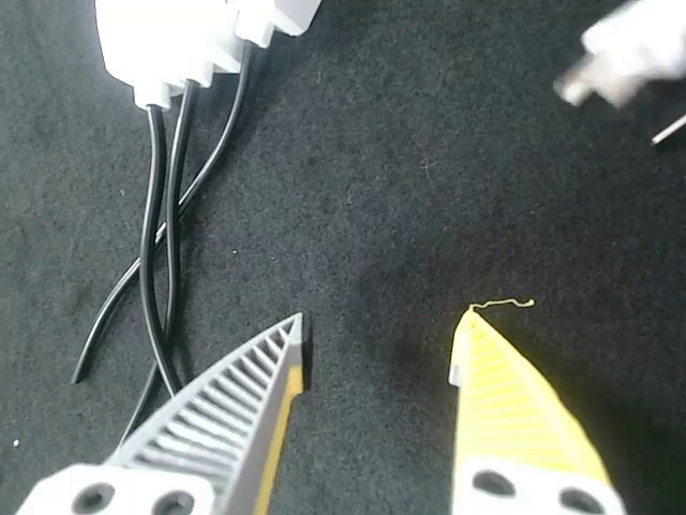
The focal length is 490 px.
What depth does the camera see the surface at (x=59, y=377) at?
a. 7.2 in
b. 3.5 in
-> a
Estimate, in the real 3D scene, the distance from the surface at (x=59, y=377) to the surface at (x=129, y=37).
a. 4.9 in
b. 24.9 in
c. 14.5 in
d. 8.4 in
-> a
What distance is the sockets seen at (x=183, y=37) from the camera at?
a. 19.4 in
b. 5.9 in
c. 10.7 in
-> b
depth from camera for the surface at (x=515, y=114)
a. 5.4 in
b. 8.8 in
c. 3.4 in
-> a
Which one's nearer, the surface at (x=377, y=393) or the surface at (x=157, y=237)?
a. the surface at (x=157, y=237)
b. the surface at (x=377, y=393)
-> b
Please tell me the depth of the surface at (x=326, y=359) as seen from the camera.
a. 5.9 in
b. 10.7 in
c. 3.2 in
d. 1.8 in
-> a
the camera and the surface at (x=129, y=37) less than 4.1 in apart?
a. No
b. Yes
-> a
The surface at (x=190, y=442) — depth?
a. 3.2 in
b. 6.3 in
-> a
